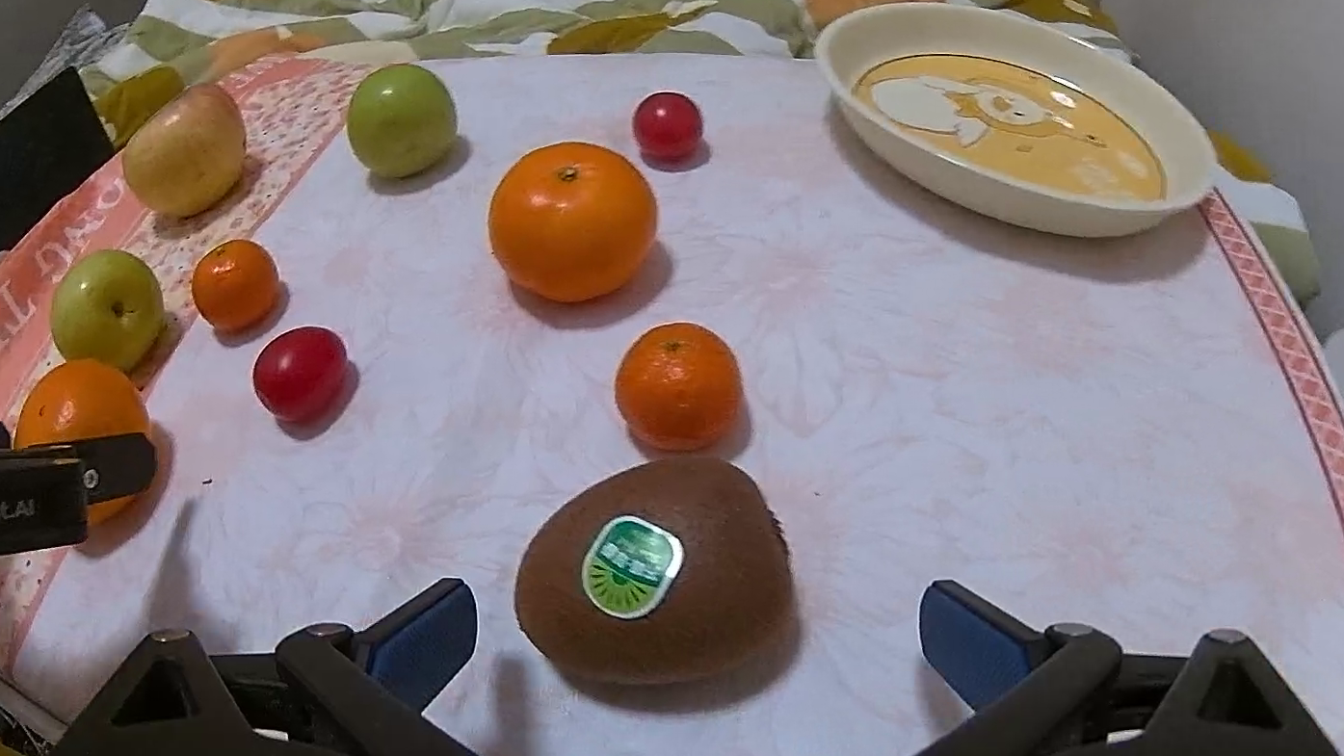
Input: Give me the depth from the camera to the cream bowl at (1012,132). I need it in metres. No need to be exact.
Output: 0.31 m
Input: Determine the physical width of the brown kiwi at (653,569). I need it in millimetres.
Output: 63 mm
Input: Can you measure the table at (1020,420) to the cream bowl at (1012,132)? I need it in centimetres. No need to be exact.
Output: 18 cm
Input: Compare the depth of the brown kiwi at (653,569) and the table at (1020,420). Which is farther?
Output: the table
